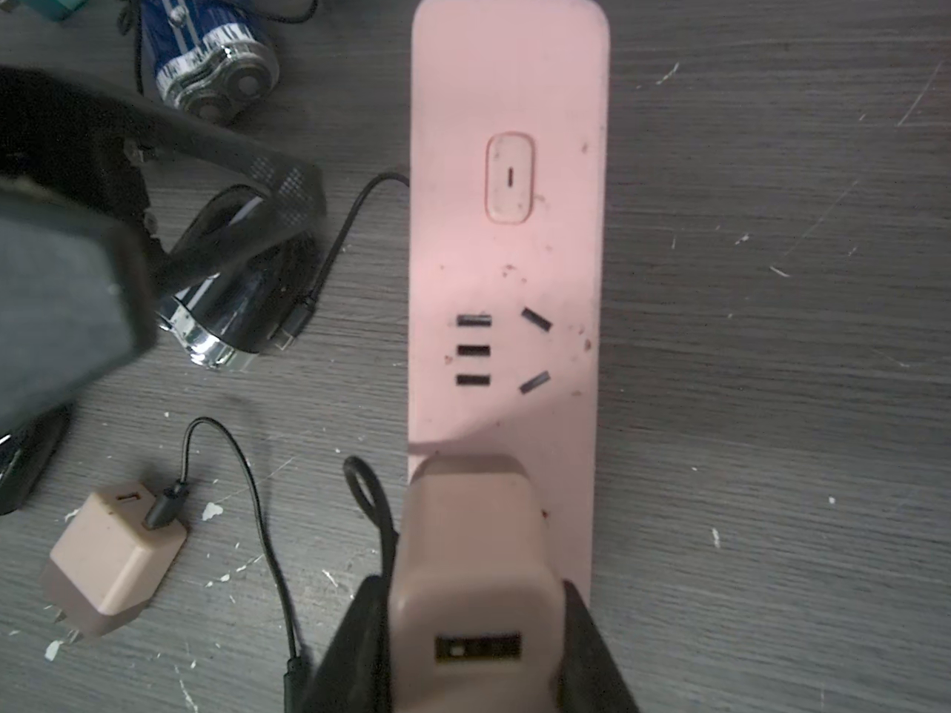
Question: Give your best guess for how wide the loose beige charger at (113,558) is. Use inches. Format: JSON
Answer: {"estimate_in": 1.8}

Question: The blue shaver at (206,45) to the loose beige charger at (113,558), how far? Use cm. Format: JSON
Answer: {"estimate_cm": 20.9}

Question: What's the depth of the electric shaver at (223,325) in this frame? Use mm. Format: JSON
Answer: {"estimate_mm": 205}

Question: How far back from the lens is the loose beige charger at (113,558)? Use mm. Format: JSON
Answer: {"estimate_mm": 210}

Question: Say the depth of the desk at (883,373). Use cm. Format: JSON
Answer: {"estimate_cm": 18.1}

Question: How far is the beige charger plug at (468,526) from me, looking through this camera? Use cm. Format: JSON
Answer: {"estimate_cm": 8.0}

